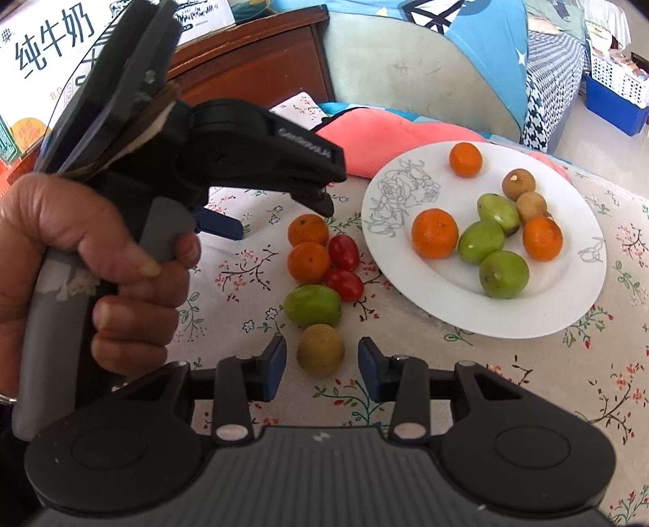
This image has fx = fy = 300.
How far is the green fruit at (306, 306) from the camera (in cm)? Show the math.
Physical size ≈ 3.6 cm
Opposite edges: (283, 306), (341, 306)
Apparent size = 341 − 283 = 58 px
Depth = focal length × physical size ÷ apparent size = 300 × 3.6 ÷ 58 = 18.6 cm
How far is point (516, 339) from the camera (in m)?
0.153
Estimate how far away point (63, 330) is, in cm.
7.9
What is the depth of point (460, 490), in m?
0.038
